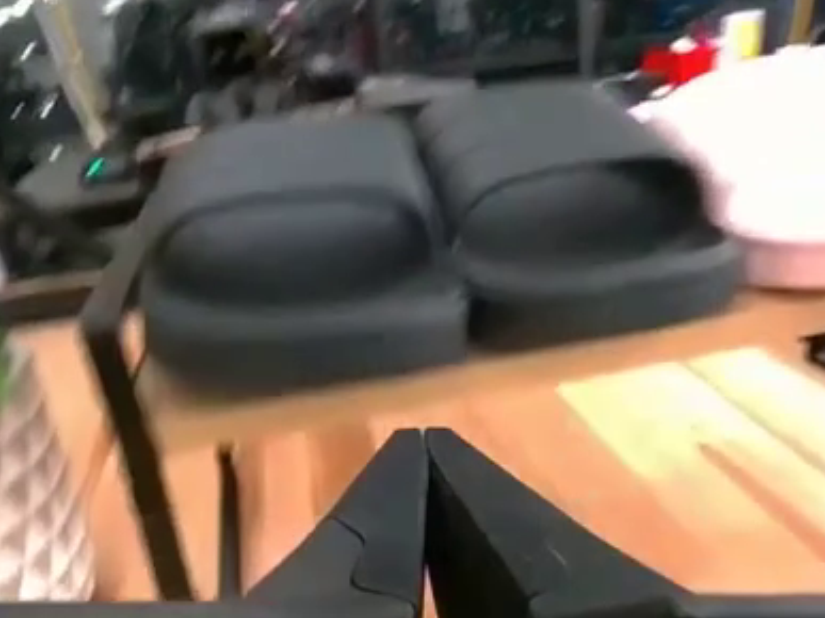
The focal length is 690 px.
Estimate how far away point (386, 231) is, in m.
0.207
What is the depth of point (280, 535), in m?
0.372
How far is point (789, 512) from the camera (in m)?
0.342
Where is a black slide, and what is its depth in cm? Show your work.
Location: (593, 252)
Opposite edges: (452, 235), (695, 178)
Size in pixels = √((695 − 452)² + (235 − 178)²) = 250 px
True size ≈ 8.3 cm
Depth = focal length × true size / size in pixels = 690 × 8.3 / 250 = 22.9 cm
